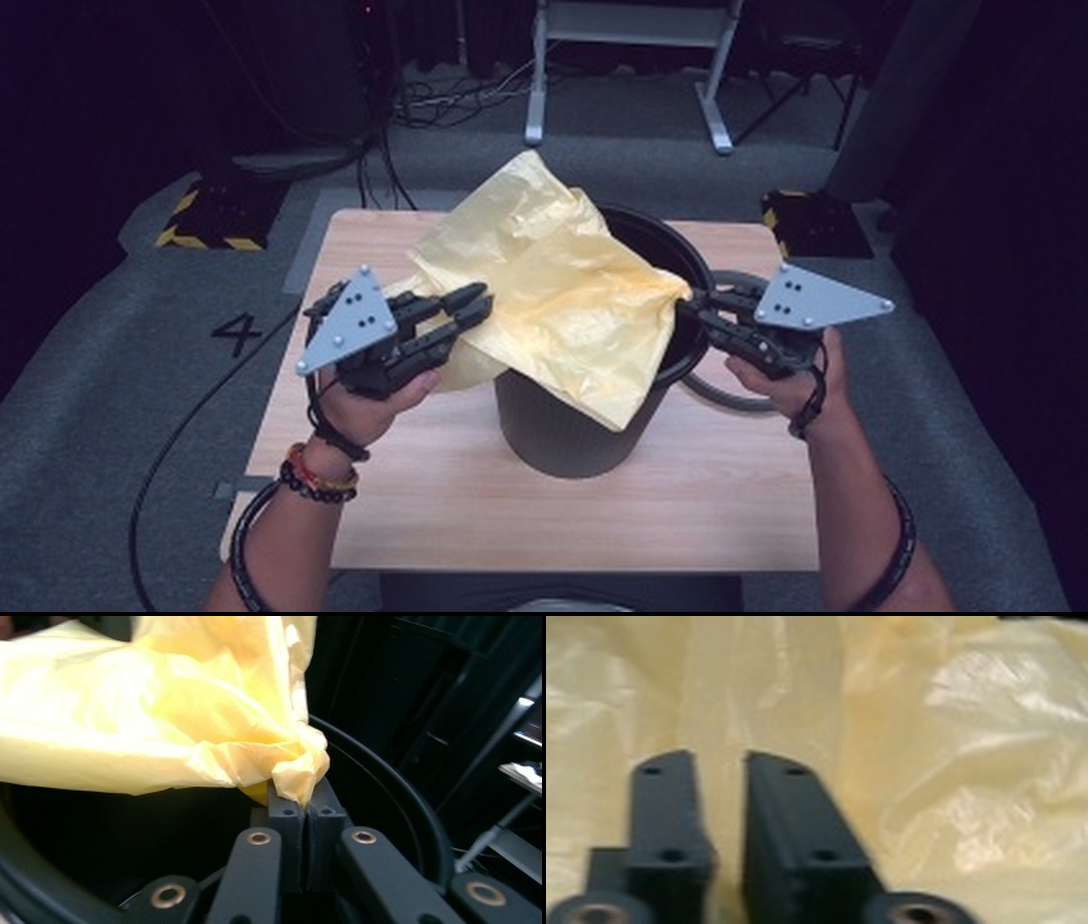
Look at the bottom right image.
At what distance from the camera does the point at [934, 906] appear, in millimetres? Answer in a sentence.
Measured from the camera, the point at [934, 906] is 78 millimetres away.

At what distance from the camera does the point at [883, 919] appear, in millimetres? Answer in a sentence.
Measured from the camera, the point at [883, 919] is 75 millimetres away.

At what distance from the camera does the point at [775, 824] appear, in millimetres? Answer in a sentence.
Measured from the camera, the point at [775, 824] is 90 millimetres away.

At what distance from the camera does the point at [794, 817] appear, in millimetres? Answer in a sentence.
Measured from the camera, the point at [794, 817] is 91 millimetres away.

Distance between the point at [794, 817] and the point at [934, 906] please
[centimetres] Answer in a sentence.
A straight line from the point at [794, 817] to the point at [934, 906] would be 2.2 centimetres long.

